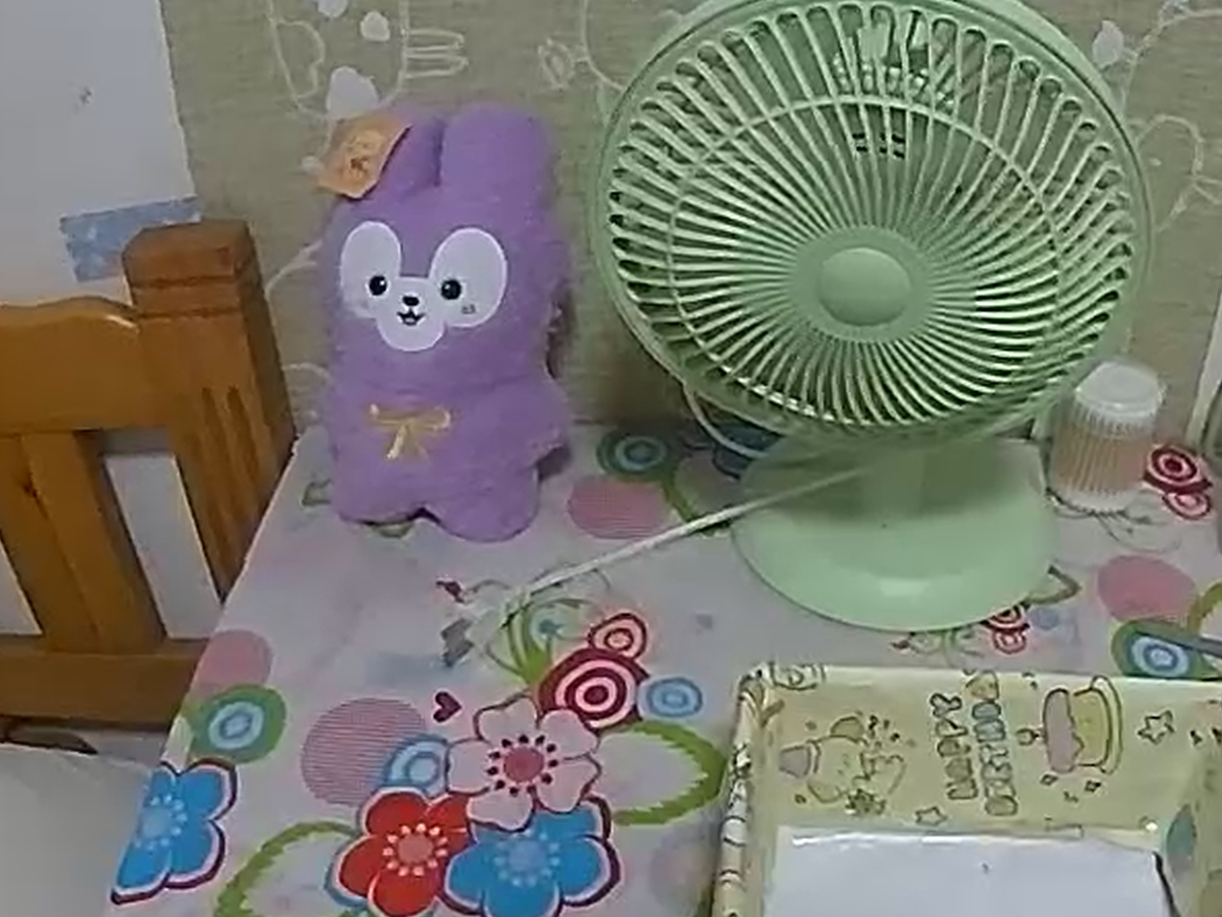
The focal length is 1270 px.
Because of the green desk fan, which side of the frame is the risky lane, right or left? right
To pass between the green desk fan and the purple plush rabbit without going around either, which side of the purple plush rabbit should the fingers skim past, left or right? right
